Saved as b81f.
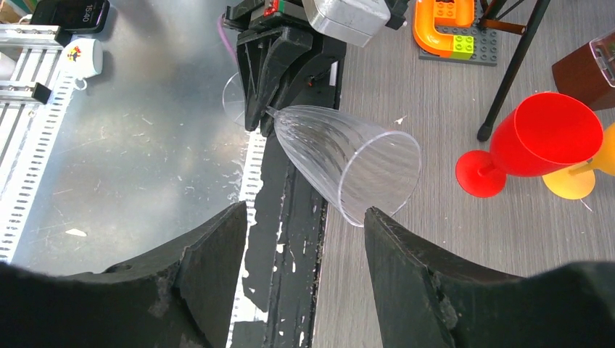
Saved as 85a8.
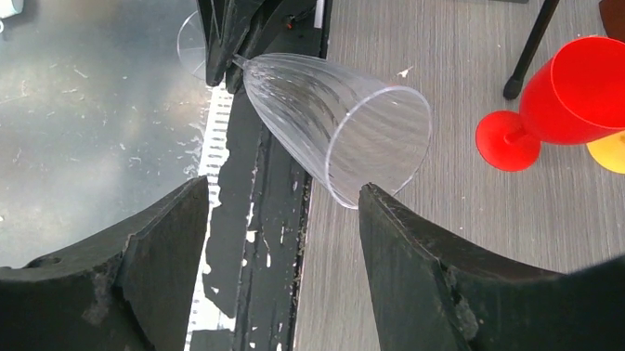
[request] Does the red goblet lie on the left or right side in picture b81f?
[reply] right
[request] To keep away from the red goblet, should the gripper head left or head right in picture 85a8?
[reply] left
